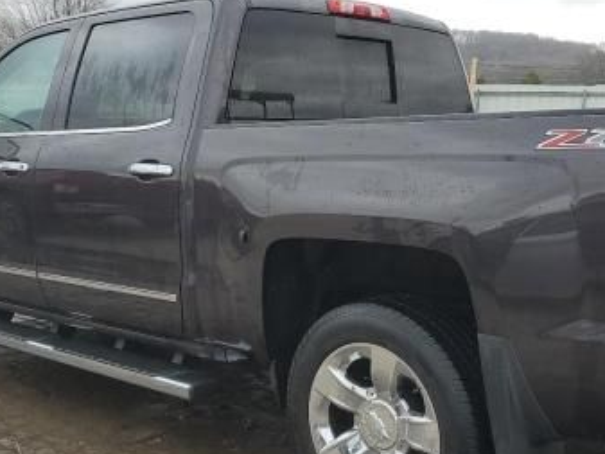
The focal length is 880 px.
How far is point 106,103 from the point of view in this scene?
4.04 m

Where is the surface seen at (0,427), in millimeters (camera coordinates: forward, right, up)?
(4340, -1446, -972)

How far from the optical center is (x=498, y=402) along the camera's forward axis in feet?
8.37

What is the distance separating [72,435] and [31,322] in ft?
3.03

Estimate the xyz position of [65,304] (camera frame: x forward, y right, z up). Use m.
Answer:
(4.24, -1.11, -0.37)

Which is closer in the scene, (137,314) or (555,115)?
(555,115)

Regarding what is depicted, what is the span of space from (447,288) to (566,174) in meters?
0.76

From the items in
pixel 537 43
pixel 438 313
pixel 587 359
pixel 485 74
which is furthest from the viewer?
pixel 485 74

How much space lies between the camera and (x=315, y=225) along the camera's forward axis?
3.02 metres

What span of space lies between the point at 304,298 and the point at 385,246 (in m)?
0.54

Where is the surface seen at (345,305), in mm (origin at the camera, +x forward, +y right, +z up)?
(3070, 151, -277)

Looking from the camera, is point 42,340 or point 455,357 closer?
point 455,357

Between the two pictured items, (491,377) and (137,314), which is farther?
(137,314)

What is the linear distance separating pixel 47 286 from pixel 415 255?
6.79ft

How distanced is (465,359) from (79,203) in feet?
6.50

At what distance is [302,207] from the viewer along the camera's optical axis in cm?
306

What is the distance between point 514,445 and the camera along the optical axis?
8.32 ft

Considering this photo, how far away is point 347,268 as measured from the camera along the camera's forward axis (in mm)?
3235

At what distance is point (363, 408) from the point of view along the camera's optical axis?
2.96m

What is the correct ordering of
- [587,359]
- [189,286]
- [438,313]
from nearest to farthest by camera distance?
1. [587,359]
2. [438,313]
3. [189,286]

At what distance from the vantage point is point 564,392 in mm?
2440

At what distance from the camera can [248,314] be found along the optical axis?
334cm

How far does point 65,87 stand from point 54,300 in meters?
1.01
